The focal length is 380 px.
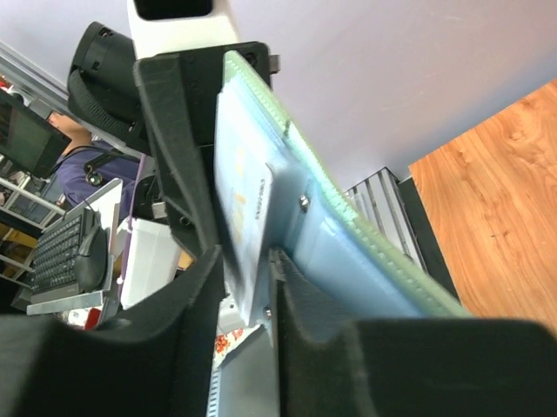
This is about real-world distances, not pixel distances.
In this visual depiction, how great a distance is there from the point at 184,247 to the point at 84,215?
1.598ft

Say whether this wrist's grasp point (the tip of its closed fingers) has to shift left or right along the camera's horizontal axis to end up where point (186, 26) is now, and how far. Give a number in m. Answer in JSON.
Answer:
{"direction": "left", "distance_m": 0.036}

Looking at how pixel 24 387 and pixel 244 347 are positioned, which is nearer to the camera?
pixel 24 387

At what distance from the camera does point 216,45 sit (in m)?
0.19

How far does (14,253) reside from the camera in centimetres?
389.2

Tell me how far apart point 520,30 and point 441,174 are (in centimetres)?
23.5

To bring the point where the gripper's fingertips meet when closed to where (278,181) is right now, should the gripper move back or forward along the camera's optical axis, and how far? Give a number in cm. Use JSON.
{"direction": "back", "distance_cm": 2.9}

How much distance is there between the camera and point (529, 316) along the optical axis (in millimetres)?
447

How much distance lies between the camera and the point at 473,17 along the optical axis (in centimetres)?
55.0

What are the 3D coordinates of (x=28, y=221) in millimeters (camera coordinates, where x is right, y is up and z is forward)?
(-2624, -141, 3782)

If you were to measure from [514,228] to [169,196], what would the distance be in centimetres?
48.6

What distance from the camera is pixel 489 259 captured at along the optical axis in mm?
515

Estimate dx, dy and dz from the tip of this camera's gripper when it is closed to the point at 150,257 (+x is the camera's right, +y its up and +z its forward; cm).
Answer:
(-11.6, -3.1, 22.4)

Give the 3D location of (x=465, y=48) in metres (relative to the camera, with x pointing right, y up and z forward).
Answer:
(0.285, 0.246, 0.580)

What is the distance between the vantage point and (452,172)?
629 millimetres

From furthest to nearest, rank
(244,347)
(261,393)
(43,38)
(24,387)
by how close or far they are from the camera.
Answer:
1. (244,347)
2. (261,393)
3. (43,38)
4. (24,387)

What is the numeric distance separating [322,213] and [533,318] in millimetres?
451

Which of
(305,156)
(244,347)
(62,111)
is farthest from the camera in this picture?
(244,347)

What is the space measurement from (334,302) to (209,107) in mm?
141

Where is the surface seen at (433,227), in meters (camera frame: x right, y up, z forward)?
(0.245, -0.029, 0.602)

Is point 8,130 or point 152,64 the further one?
point 8,130

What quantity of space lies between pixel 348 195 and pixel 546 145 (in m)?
0.34

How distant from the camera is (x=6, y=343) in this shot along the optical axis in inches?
1.24

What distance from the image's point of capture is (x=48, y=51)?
565mm

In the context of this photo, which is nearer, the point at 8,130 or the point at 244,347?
the point at 8,130

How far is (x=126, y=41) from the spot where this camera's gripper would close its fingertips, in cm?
19.6

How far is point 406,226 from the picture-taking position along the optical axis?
640mm
